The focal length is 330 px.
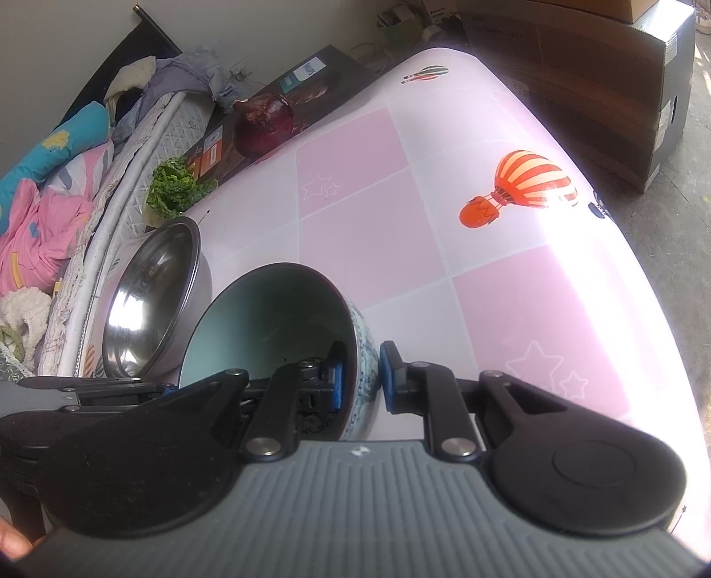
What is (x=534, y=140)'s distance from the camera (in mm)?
220

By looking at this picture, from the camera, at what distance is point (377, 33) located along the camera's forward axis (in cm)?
130.0

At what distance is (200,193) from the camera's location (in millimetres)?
468

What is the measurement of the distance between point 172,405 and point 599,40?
738 mm

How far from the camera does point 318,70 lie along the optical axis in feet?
1.857

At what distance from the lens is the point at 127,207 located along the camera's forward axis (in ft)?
2.338

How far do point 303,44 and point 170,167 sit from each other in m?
1.235

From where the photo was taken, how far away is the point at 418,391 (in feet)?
0.316

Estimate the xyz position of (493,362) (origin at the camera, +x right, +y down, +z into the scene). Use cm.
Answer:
(6.3, 4.4, 14.7)

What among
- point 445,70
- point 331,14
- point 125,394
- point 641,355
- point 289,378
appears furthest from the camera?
point 331,14

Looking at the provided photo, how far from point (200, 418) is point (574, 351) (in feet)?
0.498

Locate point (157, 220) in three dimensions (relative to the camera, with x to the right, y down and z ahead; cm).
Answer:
(-34.8, -8.7, 48.7)

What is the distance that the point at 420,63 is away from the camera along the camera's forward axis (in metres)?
0.330

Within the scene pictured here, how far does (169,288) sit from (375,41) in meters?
1.554

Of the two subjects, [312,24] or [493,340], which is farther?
[312,24]

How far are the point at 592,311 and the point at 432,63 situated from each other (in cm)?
32.1

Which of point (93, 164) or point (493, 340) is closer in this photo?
point (493, 340)

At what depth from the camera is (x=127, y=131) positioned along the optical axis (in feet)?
3.248

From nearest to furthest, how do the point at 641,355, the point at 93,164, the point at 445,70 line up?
the point at 641,355
the point at 445,70
the point at 93,164

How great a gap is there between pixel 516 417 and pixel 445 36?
1329 mm

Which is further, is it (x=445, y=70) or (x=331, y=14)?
(x=331, y=14)

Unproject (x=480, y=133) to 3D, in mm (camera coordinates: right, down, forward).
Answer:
(91, -106, 227)

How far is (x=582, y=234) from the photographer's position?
6.44 inches
